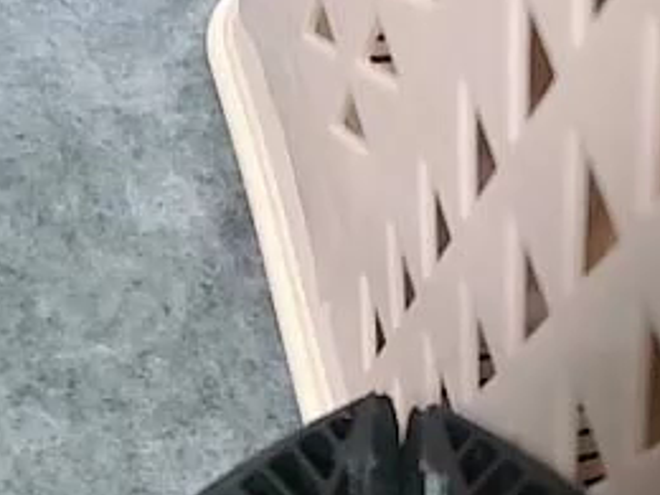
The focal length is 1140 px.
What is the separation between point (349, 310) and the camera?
179 mm

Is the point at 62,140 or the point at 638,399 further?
the point at 62,140

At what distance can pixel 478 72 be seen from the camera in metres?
0.123

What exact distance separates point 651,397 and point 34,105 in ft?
0.447

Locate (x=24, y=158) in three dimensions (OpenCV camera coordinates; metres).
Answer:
(-0.050, -0.015, 0.200)

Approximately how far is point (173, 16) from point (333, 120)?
0.059m

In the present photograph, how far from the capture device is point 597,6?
3.81 inches

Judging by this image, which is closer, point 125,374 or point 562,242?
point 562,242

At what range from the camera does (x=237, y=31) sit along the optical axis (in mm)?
214

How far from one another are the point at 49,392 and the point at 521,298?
0.289 ft

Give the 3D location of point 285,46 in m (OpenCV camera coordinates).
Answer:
(-0.007, -0.033, 0.191)

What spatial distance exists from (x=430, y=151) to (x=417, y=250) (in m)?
0.014

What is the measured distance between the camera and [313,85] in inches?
7.06

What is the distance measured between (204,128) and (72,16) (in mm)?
32

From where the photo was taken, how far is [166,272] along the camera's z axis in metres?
0.194

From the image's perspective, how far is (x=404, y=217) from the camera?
0.150 m

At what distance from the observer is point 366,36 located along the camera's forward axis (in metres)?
0.153

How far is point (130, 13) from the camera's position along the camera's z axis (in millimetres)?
215

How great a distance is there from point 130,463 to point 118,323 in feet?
0.075

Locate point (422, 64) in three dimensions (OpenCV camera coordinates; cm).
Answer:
(1.1, -2.2, 13.5)
